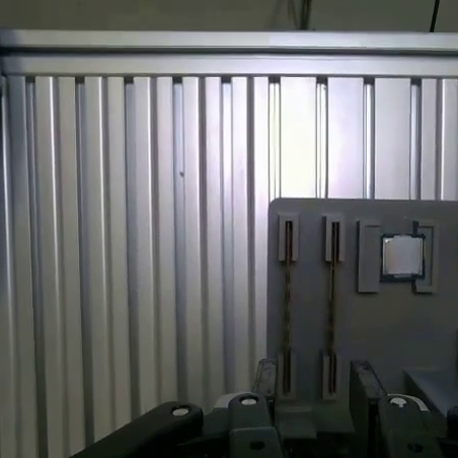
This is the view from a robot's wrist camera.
Measure the width of the square silver processor from the image. In inches, please. Digits only.
1.3

Range to the square silver processor? In inches, please. Digits only.
12.4

